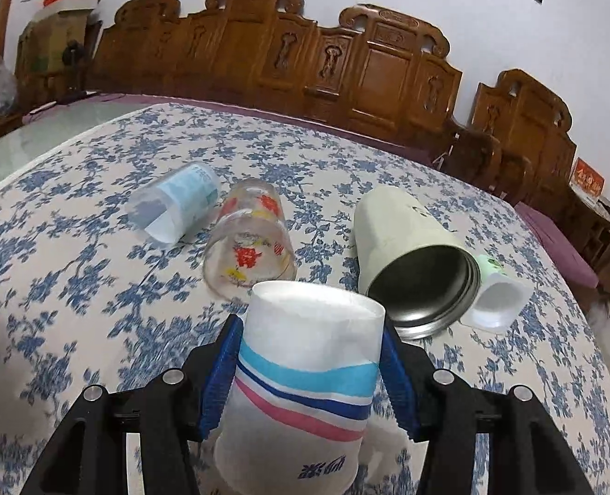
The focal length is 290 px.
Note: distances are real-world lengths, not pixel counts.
Q: Determine the distance from point x=362, y=383 to point x=327, y=442.
A: Roughly 25 millimetres.
Q: Determine the distance from point x=206, y=104 to point x=447, y=47.
A: Roughly 1146 millimetres.
Q: Determine the distance from point x=154, y=448 to point x=402, y=47.
A: Roughly 1433 millimetres.
